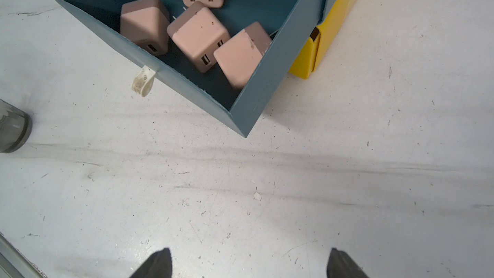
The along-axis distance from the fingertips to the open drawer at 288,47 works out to 12 cm.
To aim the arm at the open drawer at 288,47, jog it 3 cm to the right and 6 cm up.
